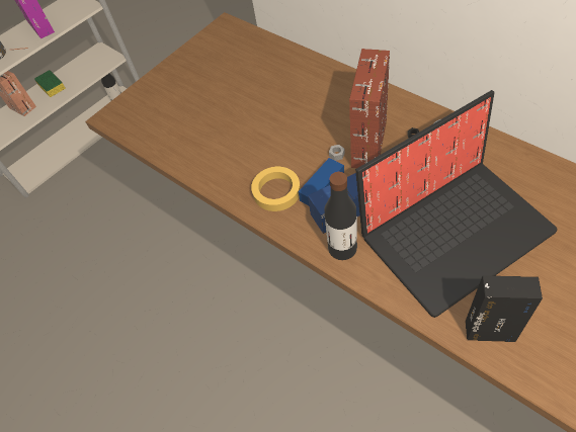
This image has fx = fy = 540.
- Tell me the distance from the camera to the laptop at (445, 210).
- Roughly 112.0 cm
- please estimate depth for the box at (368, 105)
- Roughly 105.7 cm
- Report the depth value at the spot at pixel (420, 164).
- Roughly 104.7 cm
